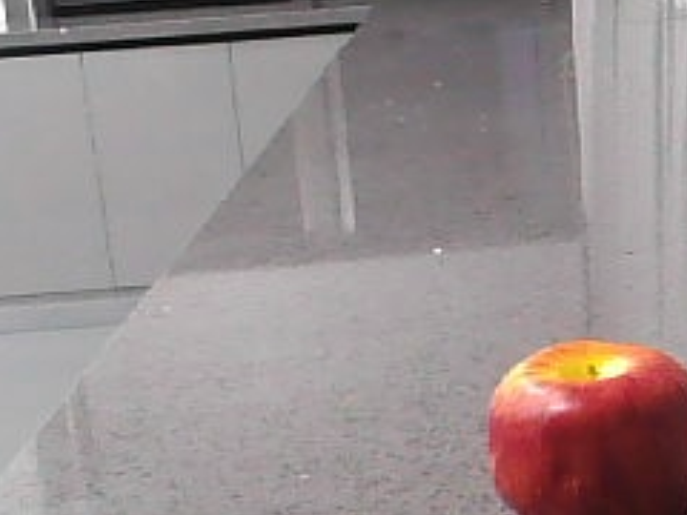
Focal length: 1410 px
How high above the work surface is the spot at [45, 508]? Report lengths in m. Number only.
0.000
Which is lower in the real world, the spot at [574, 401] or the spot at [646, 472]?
spot at [646, 472]
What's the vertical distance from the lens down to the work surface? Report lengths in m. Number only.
0.203
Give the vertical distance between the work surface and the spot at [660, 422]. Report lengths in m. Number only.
0.051
